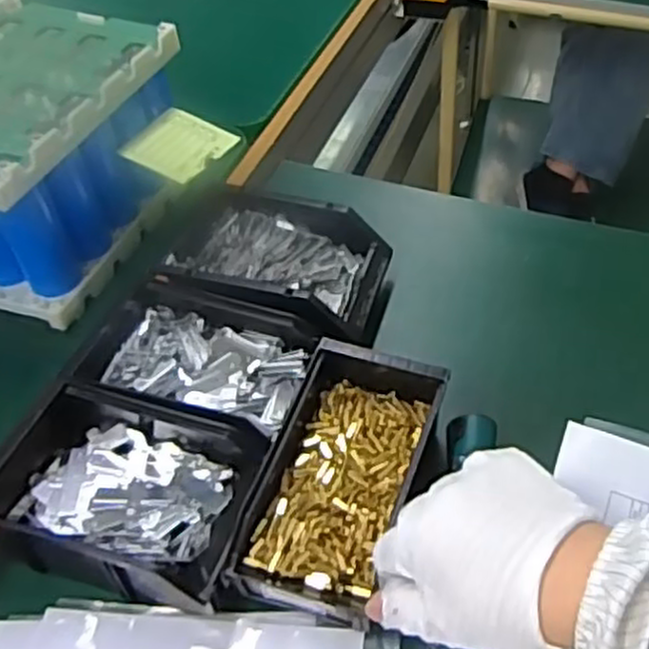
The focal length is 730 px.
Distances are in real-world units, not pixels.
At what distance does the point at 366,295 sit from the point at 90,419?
0.24 metres

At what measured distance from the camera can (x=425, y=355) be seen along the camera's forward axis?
67.6cm

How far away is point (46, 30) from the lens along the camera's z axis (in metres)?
0.70

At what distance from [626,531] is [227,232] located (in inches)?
18.46

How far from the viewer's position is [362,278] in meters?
0.67

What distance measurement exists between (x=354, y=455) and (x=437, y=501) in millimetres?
188

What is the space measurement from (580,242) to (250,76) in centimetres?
79.9

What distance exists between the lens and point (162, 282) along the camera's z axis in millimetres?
675

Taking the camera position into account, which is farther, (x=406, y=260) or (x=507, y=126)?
(x=507, y=126)

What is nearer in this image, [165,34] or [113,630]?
[113,630]

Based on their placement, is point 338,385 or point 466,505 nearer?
point 466,505

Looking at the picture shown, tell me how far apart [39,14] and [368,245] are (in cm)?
38.2

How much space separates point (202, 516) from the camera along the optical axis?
0.57 metres

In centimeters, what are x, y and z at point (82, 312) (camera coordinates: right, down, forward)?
(-19.8, -1.7, 67.8)

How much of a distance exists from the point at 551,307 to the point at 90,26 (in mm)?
507

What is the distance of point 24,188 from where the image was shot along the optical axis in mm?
561

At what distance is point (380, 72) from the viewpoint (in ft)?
5.28

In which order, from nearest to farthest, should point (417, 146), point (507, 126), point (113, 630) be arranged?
point (113, 630)
point (417, 146)
point (507, 126)

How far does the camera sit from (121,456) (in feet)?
2.02

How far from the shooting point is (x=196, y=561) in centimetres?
55.3

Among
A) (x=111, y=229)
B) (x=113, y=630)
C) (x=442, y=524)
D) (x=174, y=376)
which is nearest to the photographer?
(x=442, y=524)

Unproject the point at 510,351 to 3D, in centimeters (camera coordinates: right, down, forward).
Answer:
(17.5, 2.4, 67.3)

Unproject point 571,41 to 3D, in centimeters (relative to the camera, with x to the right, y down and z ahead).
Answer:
(55.3, -63.9, 150.7)
